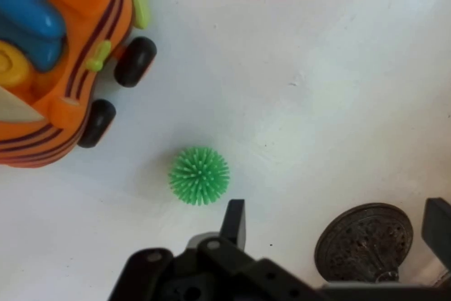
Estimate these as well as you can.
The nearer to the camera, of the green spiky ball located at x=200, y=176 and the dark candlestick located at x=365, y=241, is the green spiky ball.
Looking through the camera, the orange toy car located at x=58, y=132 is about 14.5cm away.
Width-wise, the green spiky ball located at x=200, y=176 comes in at 3.7cm.
